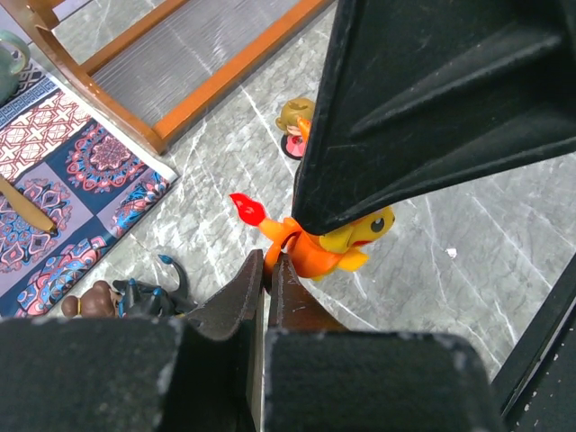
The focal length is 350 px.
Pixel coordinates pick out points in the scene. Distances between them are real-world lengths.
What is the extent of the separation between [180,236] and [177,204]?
0.04m

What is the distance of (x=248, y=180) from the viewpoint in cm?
35.3

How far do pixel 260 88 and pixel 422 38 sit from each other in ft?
1.16

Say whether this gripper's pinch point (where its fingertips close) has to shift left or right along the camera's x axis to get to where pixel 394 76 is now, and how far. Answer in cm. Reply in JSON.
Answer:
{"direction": "right", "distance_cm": 3.2}

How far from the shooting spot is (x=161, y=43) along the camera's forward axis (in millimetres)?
468

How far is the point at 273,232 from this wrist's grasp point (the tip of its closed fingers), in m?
0.02

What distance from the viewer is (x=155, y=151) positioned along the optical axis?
369mm

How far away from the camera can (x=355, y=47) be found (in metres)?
0.08

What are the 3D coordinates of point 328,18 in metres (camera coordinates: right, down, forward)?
(0.052, -0.254, 0.444)

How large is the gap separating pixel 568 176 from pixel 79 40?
0.62 meters

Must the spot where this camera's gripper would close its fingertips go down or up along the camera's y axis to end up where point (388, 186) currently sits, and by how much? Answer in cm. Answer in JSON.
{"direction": "up", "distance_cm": 2.7}

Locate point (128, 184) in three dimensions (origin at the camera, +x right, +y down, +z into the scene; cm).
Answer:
(-16.7, -3.6, 36.9)

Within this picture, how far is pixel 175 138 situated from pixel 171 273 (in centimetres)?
15.3

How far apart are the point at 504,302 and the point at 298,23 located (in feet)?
1.22

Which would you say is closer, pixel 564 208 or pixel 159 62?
pixel 564 208

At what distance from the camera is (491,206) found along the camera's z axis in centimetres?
30.4

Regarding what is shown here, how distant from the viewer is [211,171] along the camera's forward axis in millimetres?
365

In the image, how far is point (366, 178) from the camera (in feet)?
0.34

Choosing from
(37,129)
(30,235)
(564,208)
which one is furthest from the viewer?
(37,129)

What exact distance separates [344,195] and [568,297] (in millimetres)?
260

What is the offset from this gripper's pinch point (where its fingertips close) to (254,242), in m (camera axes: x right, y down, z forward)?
(-0.024, 0.004, 0.173)

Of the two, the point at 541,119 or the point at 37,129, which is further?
the point at 37,129

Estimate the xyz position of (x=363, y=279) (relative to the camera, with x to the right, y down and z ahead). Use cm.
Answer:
(6.3, 5.1, 29.3)

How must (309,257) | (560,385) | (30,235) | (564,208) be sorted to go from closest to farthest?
1. (309,257)
2. (560,385)
3. (564,208)
4. (30,235)

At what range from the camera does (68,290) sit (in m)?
0.33

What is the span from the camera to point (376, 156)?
0.10 m
